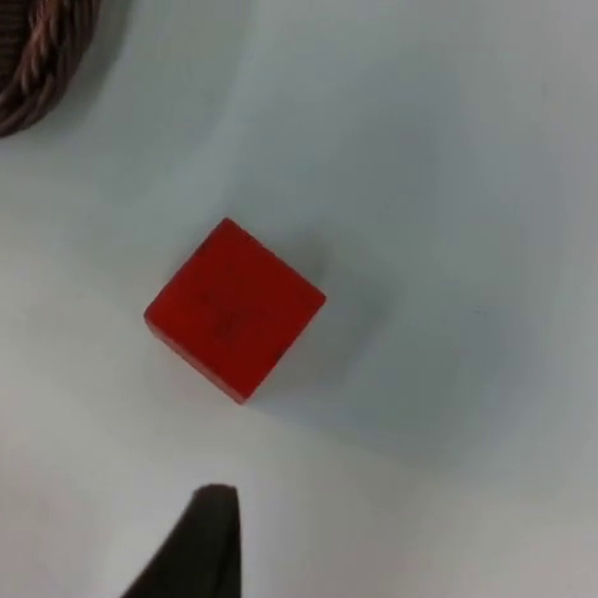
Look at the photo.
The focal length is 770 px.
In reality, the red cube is 5.0 centimetres wide.
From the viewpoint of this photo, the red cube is 28.5 centimetres away.
